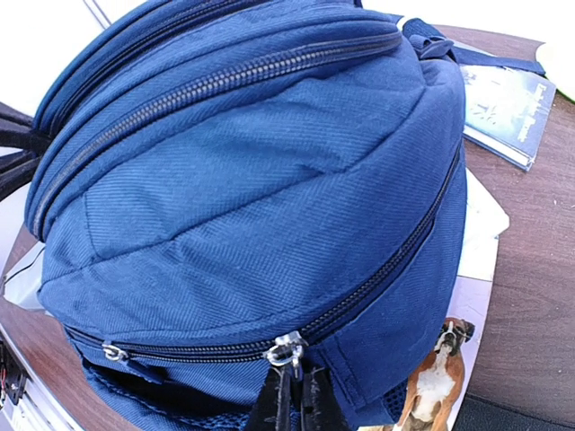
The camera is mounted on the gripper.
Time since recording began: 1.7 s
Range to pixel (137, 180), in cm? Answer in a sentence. Pixel (137, 180) sits about 9.5 centimetres away.
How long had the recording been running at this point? It had been running for 1.7 s.
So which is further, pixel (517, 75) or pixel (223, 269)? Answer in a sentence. Pixel (517, 75) is the more distant one.
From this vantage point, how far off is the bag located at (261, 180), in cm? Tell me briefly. Somewhere near 8.7 centimetres.
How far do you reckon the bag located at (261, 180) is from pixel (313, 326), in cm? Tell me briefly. Just about 4.9 centimetres.
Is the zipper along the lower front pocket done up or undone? The lower front zipper looks closed.
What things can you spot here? A backpack, a book, papers, a dog picture, a table and a gripper.
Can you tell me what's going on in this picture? A gripper is up against a blue zippered backpack on a brown wood-look table, with a book, some papers and a picture of a dog around it.
